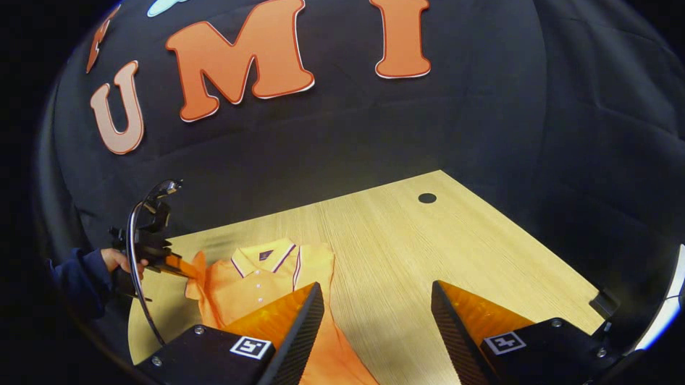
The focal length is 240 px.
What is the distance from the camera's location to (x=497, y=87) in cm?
57.5

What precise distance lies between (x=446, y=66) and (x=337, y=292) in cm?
69.7

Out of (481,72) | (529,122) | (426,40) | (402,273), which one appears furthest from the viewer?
(529,122)

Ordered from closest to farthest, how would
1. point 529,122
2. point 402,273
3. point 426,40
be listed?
point 402,273
point 426,40
point 529,122

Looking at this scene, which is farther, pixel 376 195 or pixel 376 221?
pixel 376 195

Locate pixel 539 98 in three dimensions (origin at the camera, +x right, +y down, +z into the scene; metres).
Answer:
(0.759, -0.429, 0.592)

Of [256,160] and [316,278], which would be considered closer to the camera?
[316,278]

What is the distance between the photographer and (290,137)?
57.2cm

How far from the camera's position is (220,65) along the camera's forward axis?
41.8 cm

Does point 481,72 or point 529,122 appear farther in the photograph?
point 529,122

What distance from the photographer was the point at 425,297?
1.115 ft

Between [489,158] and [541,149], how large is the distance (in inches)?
9.17

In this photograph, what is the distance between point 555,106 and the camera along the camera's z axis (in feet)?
1.710

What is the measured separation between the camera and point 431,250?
0.437m

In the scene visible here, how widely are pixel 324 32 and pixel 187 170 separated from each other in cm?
54.0

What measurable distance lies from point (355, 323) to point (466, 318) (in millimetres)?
295

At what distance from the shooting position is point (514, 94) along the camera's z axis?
0.594m

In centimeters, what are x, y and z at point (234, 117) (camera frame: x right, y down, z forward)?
(-27.3, -20.7, 50.7)

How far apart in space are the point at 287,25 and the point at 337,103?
26.9cm

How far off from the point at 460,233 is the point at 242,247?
542 mm

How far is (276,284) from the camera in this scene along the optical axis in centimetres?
42.9

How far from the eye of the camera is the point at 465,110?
61.7 centimetres

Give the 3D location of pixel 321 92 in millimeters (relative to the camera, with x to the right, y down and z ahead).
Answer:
(-56, -274, 520)
